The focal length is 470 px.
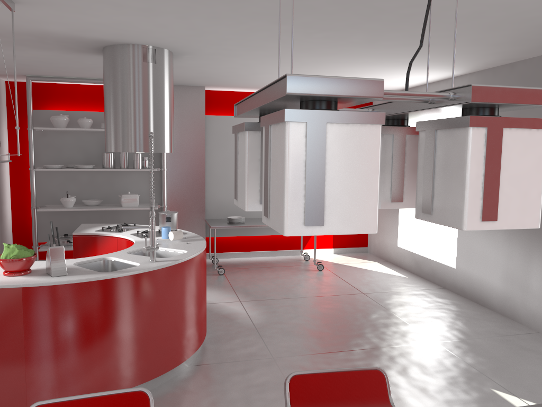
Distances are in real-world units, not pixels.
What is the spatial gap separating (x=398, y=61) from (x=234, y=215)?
11.2 ft

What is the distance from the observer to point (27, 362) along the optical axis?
2.80 meters

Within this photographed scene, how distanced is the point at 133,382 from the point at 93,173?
13.4 feet

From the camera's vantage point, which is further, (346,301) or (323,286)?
(323,286)

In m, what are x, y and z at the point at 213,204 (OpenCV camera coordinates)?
(-0.86, 0.01, 7.00)

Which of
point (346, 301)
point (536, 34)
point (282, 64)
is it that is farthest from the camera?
point (346, 301)

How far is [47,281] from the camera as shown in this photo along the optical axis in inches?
110

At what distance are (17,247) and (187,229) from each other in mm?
3993

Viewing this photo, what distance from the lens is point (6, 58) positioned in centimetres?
486

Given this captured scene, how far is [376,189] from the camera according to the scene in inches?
18.7

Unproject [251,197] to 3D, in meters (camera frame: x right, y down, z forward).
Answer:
(-0.03, -0.01, 0.65)

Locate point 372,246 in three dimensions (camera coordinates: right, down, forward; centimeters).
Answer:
(169, 72, 785)

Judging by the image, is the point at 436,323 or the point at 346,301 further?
the point at 346,301

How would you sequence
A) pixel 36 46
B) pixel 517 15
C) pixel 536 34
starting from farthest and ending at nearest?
pixel 36 46
pixel 536 34
pixel 517 15

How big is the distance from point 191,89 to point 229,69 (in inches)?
60.0

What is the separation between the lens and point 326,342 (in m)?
4.17

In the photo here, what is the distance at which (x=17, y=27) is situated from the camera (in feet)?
11.9

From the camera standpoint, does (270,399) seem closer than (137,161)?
Yes

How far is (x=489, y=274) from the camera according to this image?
510cm

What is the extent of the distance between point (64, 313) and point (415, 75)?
459 cm

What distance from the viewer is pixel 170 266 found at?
3.31 meters

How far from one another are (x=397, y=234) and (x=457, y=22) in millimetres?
4129

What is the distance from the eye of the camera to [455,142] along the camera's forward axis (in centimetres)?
52
